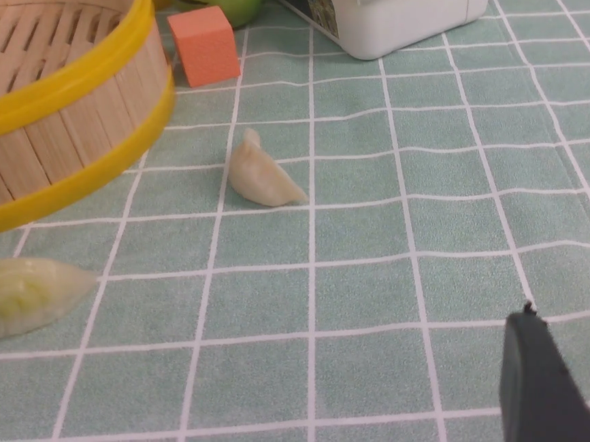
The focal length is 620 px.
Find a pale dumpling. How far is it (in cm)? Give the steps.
Pixel: (22, 291)
Endpoints: (24, 258), (34, 328)
Apparent span = √((34 - 24)² + (328 - 258)²) = 71 px
Actual span ≈ 3.1 cm
Distance from the camera = focal length · actual span / apparent span = 620 · 3.1 / 71 = 27.1 cm
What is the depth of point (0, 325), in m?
0.26
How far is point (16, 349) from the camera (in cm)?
26.0
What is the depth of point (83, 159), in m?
0.32
